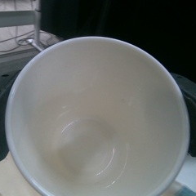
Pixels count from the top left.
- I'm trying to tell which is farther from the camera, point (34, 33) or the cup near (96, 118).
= point (34, 33)
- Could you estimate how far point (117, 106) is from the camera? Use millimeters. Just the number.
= 114
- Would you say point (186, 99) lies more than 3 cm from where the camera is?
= yes
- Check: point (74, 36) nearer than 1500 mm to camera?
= no
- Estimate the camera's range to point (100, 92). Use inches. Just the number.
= 4.5
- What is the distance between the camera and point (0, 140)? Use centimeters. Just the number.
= 7.5
